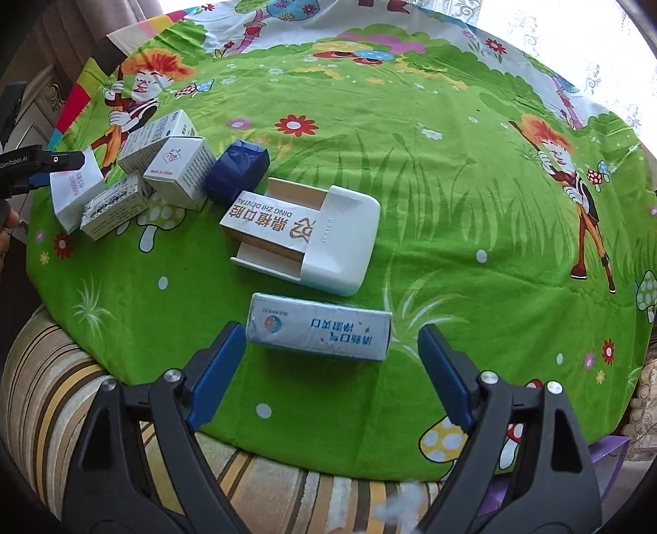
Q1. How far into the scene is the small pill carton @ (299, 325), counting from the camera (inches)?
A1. 4.5

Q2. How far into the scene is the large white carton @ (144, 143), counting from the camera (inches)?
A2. 6.1

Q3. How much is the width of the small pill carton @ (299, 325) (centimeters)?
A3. 2.5

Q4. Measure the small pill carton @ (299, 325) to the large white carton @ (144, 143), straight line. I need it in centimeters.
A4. 19.6

